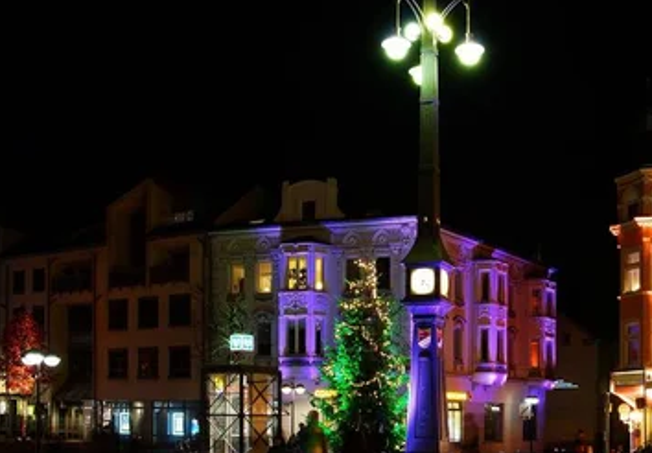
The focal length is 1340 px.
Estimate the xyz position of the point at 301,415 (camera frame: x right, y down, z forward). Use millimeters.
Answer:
(-1109, 8473, 60392)

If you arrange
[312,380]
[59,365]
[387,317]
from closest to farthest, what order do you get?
[387,317]
[312,380]
[59,365]

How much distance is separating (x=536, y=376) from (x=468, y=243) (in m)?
9.47

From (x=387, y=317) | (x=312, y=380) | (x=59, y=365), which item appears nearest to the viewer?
(x=387, y=317)

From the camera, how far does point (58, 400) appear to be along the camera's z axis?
7081cm

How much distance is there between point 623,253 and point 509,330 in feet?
52.4

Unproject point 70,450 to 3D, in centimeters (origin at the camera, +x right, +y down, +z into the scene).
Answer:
(-851, 748, 4549)

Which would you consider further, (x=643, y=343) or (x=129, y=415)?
(x=129, y=415)

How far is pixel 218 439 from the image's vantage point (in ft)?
154

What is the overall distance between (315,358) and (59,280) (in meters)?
18.0

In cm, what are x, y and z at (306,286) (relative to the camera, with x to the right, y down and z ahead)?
(-86, 268, 6026)

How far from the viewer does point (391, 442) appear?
40131 millimetres

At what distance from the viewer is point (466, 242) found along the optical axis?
2465 inches

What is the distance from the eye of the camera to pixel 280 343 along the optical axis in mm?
60738

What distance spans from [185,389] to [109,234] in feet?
30.7

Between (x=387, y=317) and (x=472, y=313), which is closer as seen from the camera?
(x=387, y=317)

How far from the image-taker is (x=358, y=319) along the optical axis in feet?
155

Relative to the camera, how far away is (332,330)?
60405 mm

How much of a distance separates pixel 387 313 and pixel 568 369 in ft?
86.7

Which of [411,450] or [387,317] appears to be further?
[387,317]

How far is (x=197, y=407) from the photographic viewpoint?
212 ft

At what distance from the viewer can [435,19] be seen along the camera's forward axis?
94.0ft

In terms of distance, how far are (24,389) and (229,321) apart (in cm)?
1460
